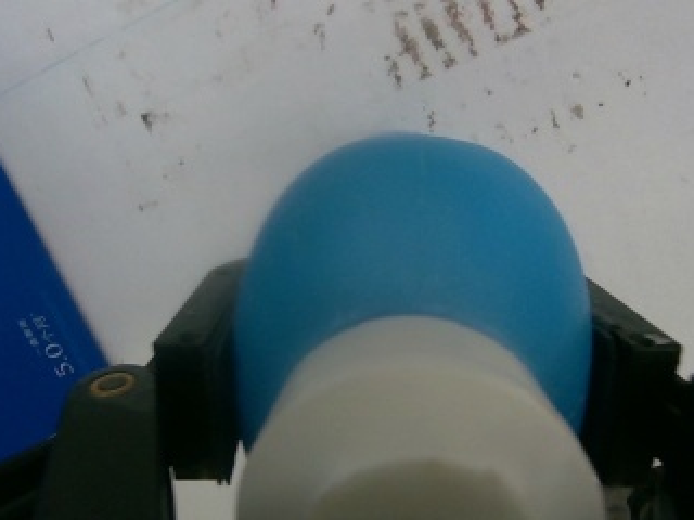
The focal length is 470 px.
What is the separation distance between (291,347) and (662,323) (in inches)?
8.66

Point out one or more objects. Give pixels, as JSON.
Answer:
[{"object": "bottle", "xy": [415, 326]}]

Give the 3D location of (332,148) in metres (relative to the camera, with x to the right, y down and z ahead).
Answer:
(-0.007, -0.052, 0.218)

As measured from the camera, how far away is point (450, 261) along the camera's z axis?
72mm

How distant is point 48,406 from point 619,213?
27.3 centimetres

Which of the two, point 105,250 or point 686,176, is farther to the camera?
point 105,250

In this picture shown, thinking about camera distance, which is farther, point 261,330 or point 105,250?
point 105,250

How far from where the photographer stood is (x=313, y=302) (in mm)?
74

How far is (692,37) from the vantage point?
19.6cm

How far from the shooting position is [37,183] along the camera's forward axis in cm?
23.2

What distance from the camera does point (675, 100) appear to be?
0.20 meters

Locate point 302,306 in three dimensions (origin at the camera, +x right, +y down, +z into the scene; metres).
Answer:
(-0.007, 0.007, 0.075)

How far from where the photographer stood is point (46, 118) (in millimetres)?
225

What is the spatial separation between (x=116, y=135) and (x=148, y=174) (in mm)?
24

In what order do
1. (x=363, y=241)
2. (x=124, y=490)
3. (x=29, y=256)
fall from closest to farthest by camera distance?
(x=124, y=490), (x=363, y=241), (x=29, y=256)

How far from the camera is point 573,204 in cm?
21.6

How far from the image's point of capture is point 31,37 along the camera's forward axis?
21.7cm

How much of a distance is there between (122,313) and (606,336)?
23.2 cm
